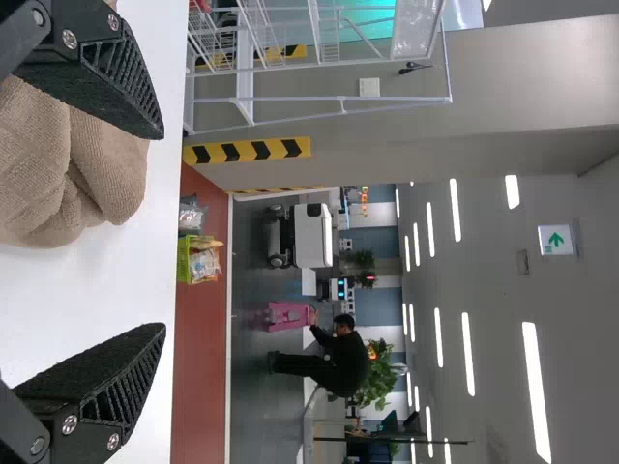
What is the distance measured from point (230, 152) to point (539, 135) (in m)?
1.784

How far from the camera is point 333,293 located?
8614 mm

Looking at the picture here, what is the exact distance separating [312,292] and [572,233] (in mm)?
5566

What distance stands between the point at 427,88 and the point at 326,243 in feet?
8.036

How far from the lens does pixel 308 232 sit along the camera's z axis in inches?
170.79

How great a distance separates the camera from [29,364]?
30.7 cm

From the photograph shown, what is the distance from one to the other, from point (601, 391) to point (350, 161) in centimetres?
239.6

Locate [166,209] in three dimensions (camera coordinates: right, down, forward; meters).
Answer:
(-0.208, -0.029, 0.537)

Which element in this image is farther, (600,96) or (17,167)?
(600,96)

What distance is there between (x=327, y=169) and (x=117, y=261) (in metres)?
2.212

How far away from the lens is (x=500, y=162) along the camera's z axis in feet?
8.339

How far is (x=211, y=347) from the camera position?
8.695ft

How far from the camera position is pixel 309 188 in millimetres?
3011

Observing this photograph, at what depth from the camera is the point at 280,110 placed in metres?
2.321

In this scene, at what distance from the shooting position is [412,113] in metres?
2.178

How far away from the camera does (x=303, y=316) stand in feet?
14.025

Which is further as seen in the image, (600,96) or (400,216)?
(400,216)

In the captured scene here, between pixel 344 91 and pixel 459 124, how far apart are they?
692 millimetres

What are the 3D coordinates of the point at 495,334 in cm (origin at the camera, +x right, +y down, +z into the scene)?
(229.0, 133.1, 477.4)

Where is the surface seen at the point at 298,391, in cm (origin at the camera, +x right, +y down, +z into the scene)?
(-23.9, 250.2, 583.9)

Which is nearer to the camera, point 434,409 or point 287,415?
point 287,415

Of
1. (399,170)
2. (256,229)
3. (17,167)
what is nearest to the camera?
(17,167)

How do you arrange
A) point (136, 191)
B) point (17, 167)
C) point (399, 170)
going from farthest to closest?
point (399, 170) > point (136, 191) > point (17, 167)
